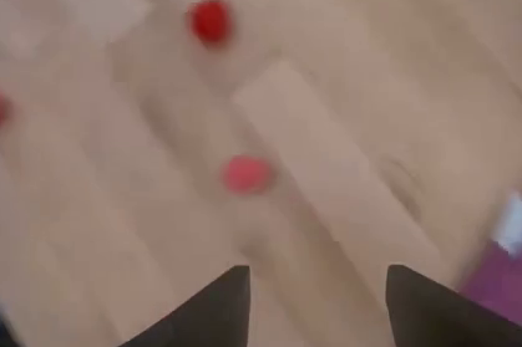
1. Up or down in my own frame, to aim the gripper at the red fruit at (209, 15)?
up
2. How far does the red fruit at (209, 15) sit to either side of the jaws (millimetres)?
left: 56
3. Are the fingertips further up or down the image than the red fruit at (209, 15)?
down
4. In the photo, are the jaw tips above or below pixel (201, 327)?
above
